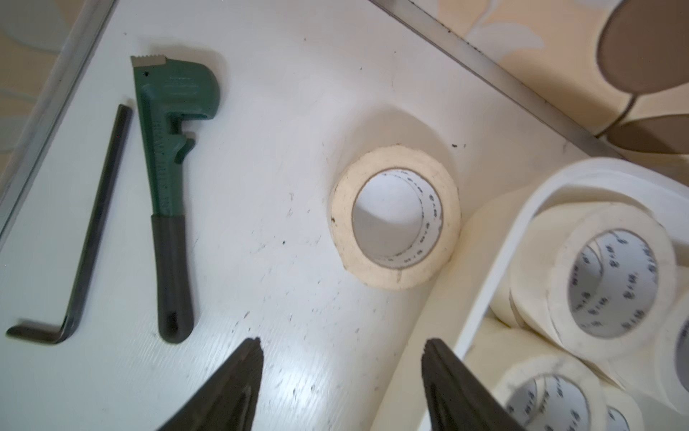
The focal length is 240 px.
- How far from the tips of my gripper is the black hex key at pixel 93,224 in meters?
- About 0.240 meters.
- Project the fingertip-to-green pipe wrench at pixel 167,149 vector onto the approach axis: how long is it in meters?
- About 0.133 meters.
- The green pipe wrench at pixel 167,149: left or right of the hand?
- Left.
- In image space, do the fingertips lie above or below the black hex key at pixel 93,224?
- Below.
